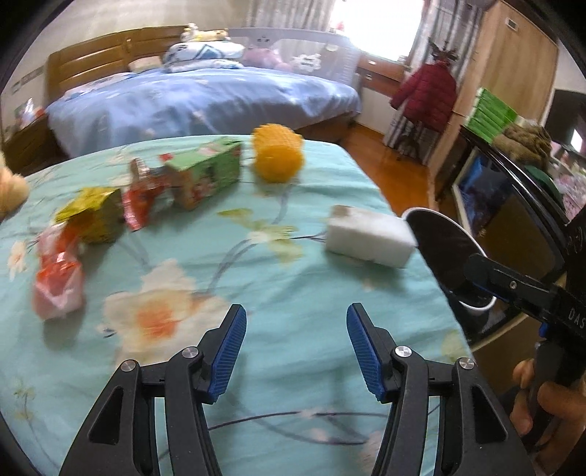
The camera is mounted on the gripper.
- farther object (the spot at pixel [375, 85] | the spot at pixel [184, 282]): the spot at pixel [375, 85]
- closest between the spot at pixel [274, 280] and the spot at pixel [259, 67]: the spot at pixel [274, 280]
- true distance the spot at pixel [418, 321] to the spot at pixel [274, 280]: 13.7 cm
